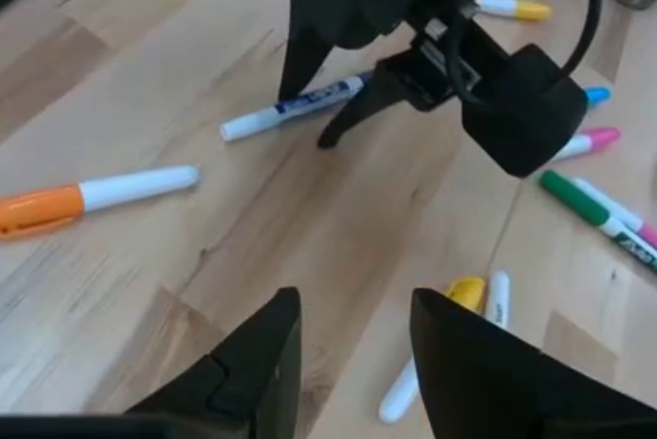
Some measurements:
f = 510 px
Input: How far would the fingers have to move in a straight line to touch the pink marker at (596, 137)?
Output: 30.8 cm
Input: How far would the fingers have to move in a straight line to touch the orange marker at (16, 216)?
Output: 15.6 cm
Input: How far would the fingers have to move in a straight line to touch the green marker at (596, 214)?
Output: 26.2 cm
